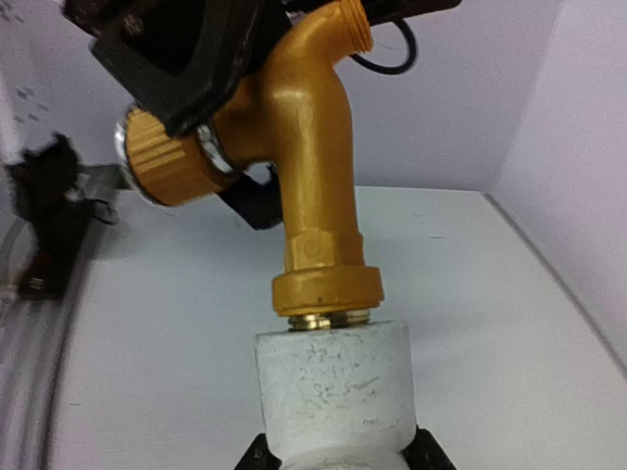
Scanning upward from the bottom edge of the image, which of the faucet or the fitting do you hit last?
The faucet.
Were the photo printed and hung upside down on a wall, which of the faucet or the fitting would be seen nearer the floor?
The faucet.
